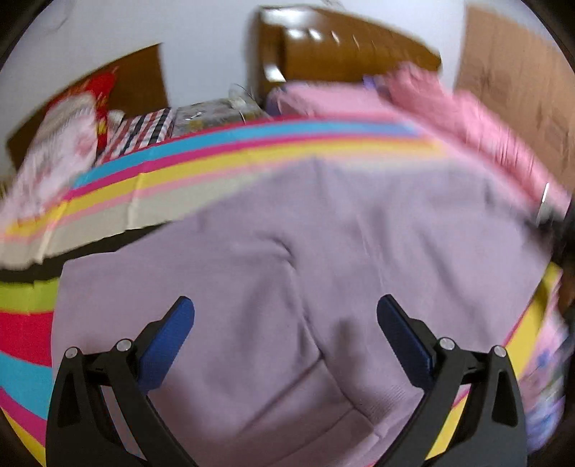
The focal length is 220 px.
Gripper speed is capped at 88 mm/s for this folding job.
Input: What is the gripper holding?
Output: The gripper does not appear to be holding anything.
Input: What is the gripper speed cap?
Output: The gripper speed cap is 88 mm/s.
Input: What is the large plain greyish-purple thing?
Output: It is a piece of cloth.
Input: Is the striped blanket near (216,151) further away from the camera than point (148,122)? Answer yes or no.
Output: no
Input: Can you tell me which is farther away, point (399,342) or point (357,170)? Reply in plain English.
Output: In this photo, of point (399,342) and point (357,170), the more distant one is point (357,170).
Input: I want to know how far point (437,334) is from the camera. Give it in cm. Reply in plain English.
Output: From the lens, point (437,334) is about 13 centimeters away.
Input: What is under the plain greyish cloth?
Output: A multicoloured striped cloth
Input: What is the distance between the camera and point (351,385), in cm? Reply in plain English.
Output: As far as I can tell, point (351,385) is 12 centimeters from the camera.
